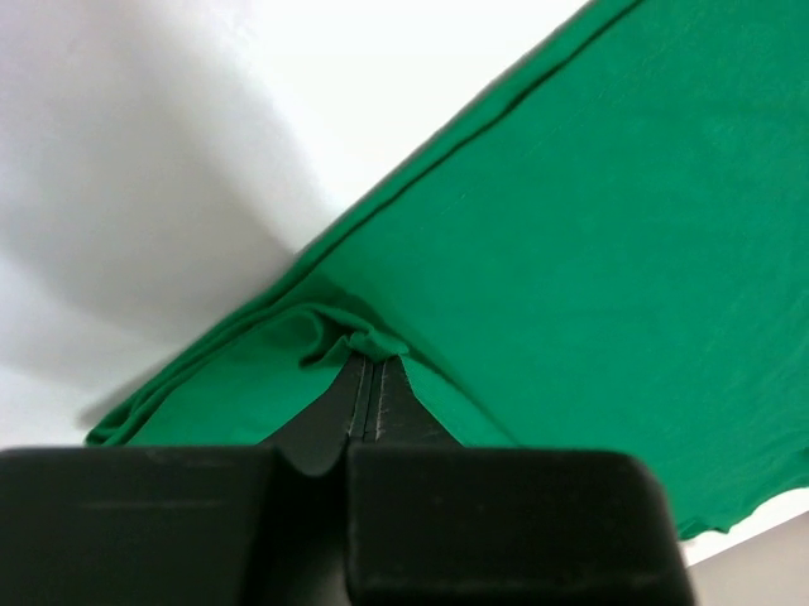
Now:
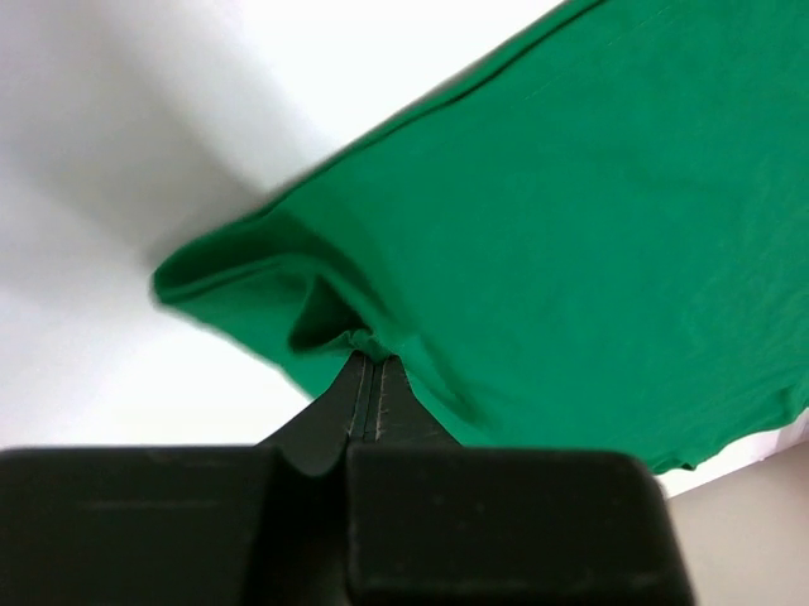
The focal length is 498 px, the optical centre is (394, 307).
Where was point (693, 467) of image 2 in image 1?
[725, 530]
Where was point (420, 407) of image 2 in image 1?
on the gripper
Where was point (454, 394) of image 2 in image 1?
hidden
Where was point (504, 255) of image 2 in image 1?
hidden
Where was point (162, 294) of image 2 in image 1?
hidden
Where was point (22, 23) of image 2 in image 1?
out of view
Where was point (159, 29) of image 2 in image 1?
out of view
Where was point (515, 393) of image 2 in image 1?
hidden
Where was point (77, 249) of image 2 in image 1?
out of view
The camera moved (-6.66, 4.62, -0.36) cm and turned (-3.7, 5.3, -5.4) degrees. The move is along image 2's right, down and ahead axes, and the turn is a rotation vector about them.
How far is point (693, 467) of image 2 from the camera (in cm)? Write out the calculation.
In image 1: (725, 530)
Lens distortion: small
Corrected for the turn = (725, 530) rotated by (3.7, -5.3, 5.4) degrees = (636, 508)
Disparity in x = 636 - 693 = -57 px
Pixels from centre = 636 - 394 = 242 px
Depth = (focal length * move right - pixels from centre * move ahead) / disparity = (498 * (-6.66) - 242 * (-0.36)) / (-57) = (-3316.68 - (-87.12)) / (-57) = -3229.56 / (-57) = 56.7 cm
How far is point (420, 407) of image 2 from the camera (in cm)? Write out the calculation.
In image 1: it moves with the camera, so can't triangulate
Depth by eye ~ 9.9 cm
